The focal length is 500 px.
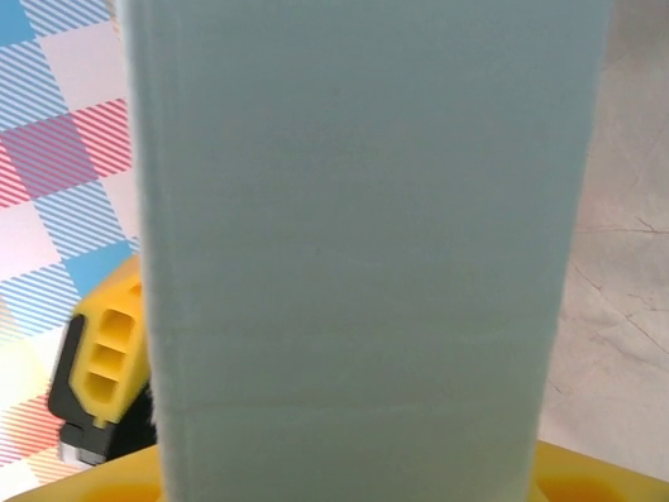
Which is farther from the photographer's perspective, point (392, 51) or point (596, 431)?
point (596, 431)

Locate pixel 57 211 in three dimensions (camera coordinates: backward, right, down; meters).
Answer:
(-0.641, -0.358, -0.051)

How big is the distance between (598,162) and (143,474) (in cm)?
16.5

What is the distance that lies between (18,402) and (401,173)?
810 millimetres

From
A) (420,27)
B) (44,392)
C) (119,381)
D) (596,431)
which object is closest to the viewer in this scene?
(420,27)

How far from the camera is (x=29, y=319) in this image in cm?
66.3

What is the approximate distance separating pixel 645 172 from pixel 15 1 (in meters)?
0.677

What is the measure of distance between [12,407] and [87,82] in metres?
0.456

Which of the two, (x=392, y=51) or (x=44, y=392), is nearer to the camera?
(x=392, y=51)

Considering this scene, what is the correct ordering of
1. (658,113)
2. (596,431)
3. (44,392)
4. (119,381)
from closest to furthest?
(658,113), (119,381), (596,431), (44,392)

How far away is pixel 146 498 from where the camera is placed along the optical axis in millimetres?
69

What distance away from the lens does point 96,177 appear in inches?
25.41

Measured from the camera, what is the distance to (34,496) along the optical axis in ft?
0.214

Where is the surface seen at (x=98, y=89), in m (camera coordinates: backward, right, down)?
(-0.621, -0.295, -0.202)

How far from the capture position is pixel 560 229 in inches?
2.03

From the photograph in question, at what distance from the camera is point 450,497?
0.056 metres

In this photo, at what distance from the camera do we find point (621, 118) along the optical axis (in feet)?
0.504

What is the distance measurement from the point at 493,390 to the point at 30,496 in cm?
6.2

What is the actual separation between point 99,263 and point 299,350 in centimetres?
69.7

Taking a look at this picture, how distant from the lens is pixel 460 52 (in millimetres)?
46

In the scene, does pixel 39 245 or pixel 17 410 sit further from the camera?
pixel 17 410

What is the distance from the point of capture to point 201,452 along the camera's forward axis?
0.173ft

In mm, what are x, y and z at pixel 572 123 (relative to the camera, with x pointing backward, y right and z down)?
(-49, 23, -13)
